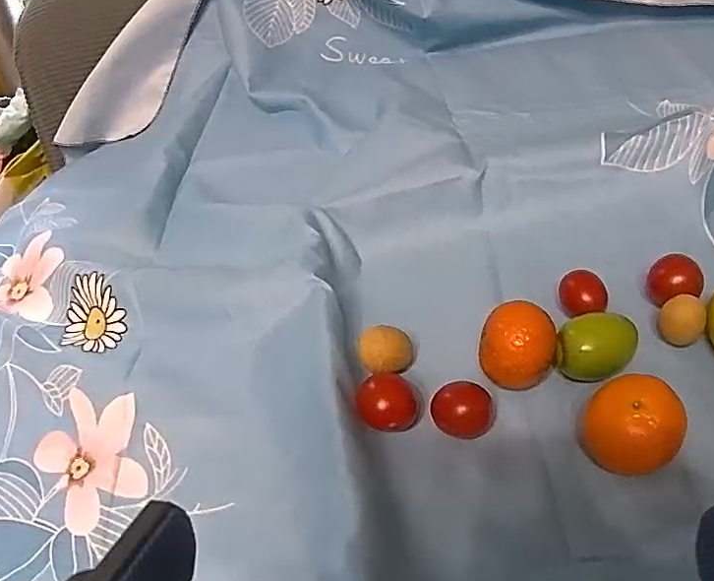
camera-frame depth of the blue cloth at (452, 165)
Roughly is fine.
It's 384 mm away.
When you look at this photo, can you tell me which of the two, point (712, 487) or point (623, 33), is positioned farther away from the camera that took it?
I think point (623, 33).
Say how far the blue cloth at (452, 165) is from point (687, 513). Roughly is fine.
Just about 255 mm.
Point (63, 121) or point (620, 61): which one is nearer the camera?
The nearer one is point (620, 61).
